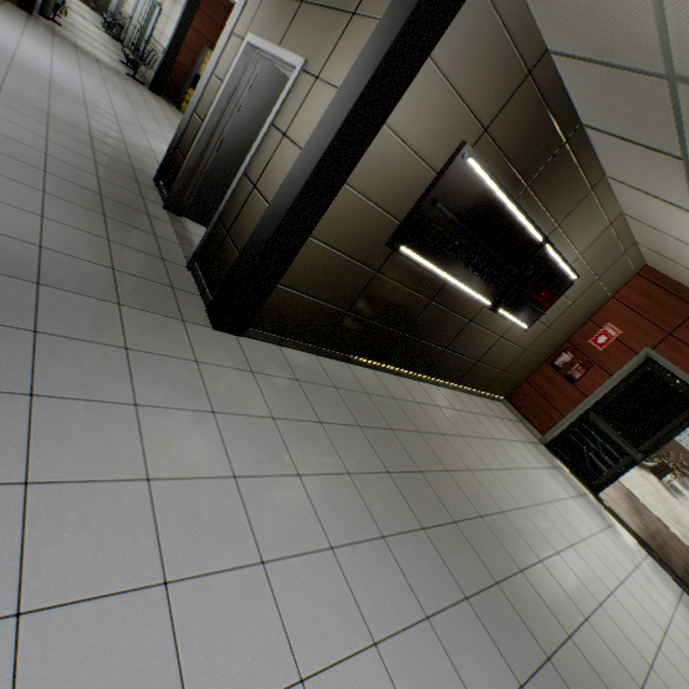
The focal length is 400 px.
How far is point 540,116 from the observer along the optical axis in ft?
11.8

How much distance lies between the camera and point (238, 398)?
9.48 feet

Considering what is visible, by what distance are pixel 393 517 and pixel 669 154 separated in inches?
146

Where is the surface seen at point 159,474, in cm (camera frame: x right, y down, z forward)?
(-95, 67, 201)

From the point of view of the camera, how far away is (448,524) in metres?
3.35

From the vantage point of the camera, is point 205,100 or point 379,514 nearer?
point 379,514

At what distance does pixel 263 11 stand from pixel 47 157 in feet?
9.03

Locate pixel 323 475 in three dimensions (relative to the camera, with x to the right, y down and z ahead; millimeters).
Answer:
(-153, 924, 2825)

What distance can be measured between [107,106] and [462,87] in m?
7.11

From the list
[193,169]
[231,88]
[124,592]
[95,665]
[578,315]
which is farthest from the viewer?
[578,315]

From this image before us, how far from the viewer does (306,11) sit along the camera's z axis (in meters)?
3.50

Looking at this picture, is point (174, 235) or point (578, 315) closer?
point (174, 235)

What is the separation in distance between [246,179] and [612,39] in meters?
2.85

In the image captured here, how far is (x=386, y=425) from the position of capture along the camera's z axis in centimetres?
403

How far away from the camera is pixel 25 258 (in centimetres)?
261

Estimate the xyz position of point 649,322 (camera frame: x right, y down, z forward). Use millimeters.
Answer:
(4850, -354, 6578)

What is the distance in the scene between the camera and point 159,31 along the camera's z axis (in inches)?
489

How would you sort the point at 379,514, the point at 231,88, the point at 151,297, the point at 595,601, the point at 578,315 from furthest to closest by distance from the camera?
the point at 578,315 > the point at 231,88 > the point at 595,601 > the point at 151,297 > the point at 379,514

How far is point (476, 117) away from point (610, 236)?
348 centimetres

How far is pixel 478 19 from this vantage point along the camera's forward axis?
275 cm

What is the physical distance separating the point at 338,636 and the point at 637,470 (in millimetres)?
17348

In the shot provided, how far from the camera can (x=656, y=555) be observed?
6267 millimetres

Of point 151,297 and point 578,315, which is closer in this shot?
point 151,297
